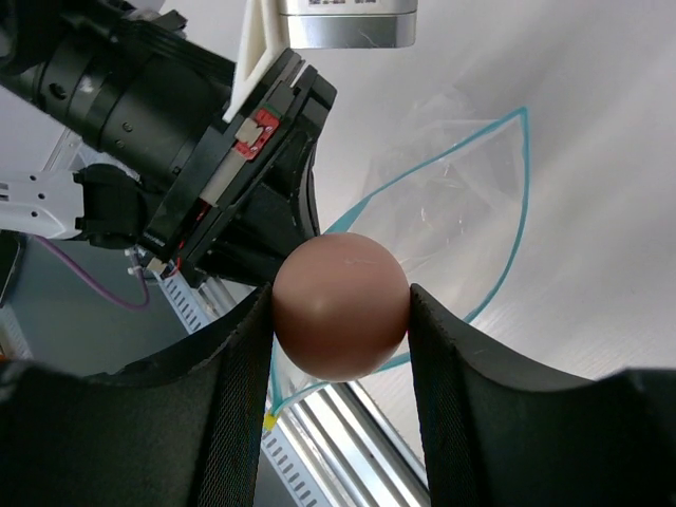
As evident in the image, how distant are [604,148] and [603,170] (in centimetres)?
1.8

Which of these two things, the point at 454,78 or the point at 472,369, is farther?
the point at 454,78

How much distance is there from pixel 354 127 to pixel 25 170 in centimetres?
65.5

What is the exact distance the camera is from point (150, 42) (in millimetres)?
151

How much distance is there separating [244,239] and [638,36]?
13.50 inches

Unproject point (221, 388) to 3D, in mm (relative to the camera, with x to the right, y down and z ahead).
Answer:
(-23, 25, 79)

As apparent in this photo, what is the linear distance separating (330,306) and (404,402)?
1.043 ft

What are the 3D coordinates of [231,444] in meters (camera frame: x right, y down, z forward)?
(-0.023, 0.039, 0.086)

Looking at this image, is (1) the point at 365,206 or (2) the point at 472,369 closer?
(2) the point at 472,369

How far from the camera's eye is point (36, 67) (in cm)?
14.5

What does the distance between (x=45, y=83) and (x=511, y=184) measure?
0.33 m

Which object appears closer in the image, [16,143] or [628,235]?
[628,235]

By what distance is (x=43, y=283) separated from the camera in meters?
0.72

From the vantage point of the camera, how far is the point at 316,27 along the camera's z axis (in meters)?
0.12

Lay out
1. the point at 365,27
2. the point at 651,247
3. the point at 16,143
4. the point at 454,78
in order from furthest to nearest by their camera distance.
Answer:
the point at 16,143 > the point at 454,78 > the point at 651,247 > the point at 365,27

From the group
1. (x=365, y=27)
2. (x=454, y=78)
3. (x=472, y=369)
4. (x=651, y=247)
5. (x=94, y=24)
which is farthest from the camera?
(x=454, y=78)

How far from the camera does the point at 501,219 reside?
36.5 centimetres

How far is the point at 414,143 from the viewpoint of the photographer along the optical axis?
40.3cm

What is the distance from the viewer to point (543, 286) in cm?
34.8

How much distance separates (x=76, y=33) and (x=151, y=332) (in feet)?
1.67

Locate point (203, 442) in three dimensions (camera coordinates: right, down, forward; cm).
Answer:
(-2.4, 3.2, 7.0)

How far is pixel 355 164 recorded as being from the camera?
0.43 meters

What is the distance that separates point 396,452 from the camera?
40.8 centimetres
